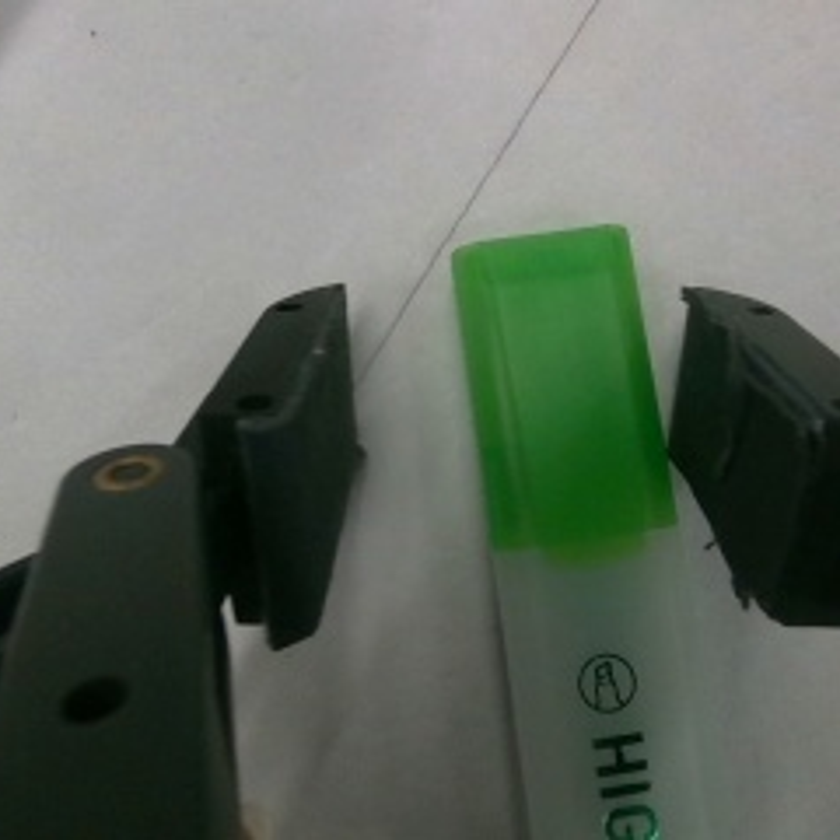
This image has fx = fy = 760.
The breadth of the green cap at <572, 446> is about 23 mm.
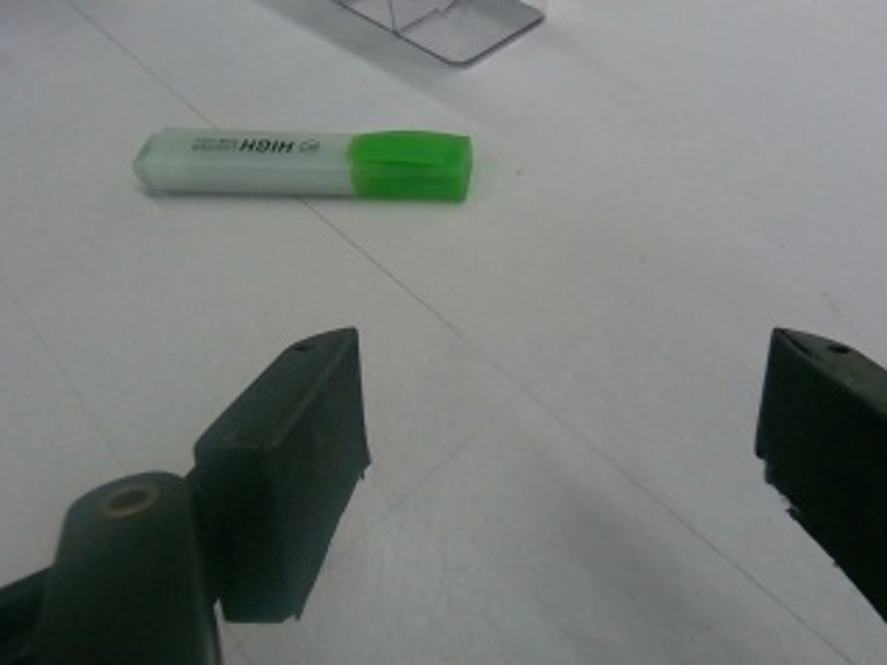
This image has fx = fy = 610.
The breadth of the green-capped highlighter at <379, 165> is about 22 mm.
